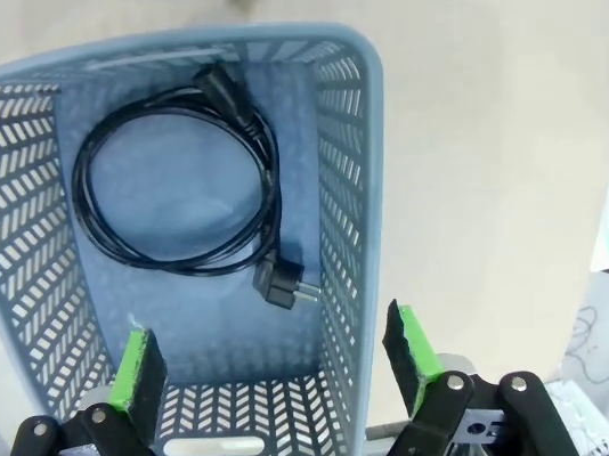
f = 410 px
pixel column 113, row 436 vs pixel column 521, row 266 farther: pixel column 521, row 266
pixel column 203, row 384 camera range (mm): 371
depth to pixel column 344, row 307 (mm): 263
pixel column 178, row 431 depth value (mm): 315
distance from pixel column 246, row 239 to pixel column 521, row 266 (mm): 271
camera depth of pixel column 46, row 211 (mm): 257
